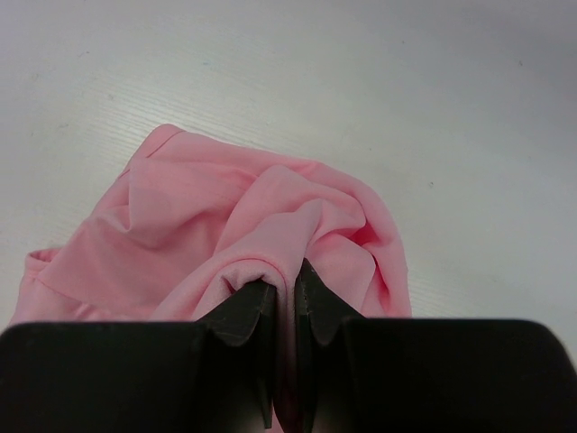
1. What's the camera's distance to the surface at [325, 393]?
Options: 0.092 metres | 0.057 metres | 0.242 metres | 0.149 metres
0.057 metres
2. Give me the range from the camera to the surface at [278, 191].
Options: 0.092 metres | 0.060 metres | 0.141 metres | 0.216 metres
0.216 metres
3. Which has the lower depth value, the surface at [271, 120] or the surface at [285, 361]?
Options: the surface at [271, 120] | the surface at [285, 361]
the surface at [285, 361]
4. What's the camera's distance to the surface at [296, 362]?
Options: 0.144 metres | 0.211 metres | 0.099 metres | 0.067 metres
0.099 metres
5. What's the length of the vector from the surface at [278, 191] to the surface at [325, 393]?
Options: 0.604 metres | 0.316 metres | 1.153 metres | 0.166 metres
0.166 metres
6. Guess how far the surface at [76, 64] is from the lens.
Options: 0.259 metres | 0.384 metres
0.259 metres
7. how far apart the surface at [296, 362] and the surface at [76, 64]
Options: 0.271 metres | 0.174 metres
0.271 metres
